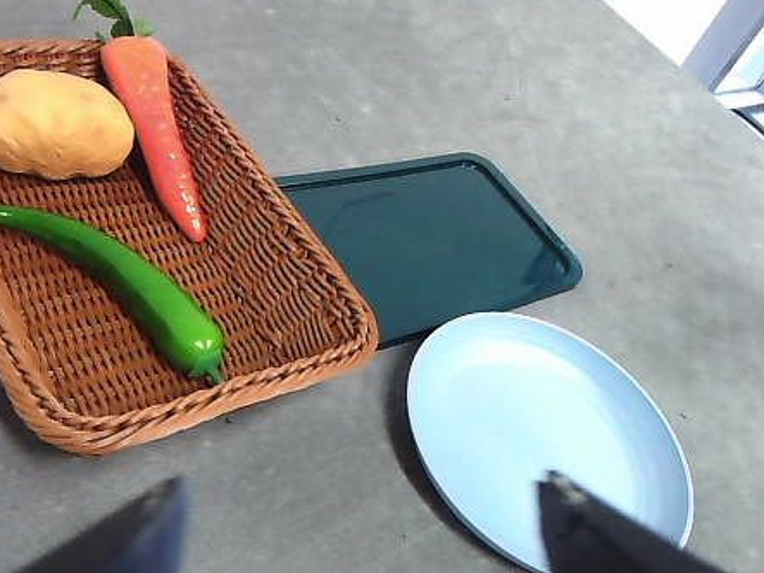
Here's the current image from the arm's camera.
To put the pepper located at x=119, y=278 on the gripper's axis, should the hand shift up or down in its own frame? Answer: down
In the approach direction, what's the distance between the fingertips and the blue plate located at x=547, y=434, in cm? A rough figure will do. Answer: 35
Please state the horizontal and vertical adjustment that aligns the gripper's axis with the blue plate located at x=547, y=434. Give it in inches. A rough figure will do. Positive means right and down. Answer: [5, 7]
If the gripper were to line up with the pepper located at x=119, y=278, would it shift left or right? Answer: left
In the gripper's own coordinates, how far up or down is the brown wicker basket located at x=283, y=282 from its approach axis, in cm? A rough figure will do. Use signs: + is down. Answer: 6
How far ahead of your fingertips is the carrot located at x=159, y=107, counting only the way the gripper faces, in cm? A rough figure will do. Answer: 40
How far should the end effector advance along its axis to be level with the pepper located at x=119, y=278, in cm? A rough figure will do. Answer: 30
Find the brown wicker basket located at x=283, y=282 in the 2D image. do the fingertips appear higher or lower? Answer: Lower
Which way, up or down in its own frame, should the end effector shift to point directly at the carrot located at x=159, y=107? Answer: up
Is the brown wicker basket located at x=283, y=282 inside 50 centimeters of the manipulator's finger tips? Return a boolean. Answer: True
